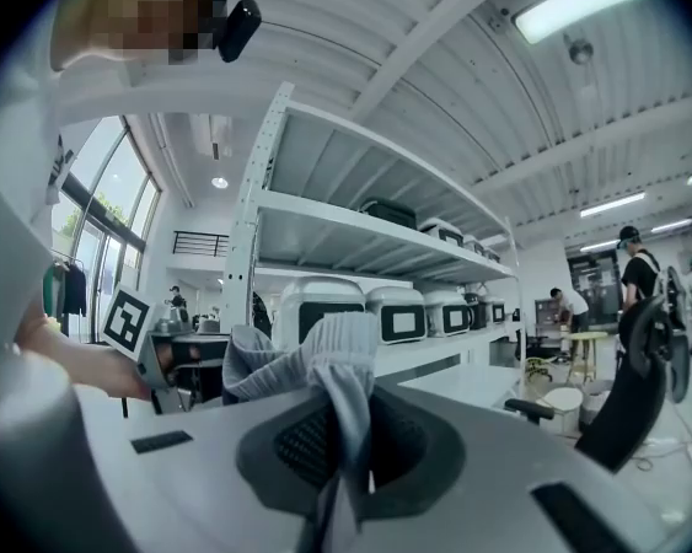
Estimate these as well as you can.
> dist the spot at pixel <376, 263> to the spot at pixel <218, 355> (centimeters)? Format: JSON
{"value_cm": 93.4}
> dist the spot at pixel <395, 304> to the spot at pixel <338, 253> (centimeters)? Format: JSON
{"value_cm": 35.6}
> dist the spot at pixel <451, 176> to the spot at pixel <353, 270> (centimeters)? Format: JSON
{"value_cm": 205.5}
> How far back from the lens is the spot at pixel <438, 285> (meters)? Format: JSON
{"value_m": 1.585}
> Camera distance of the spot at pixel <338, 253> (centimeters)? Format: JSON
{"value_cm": 88.6}
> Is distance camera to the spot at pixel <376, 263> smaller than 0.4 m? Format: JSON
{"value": false}
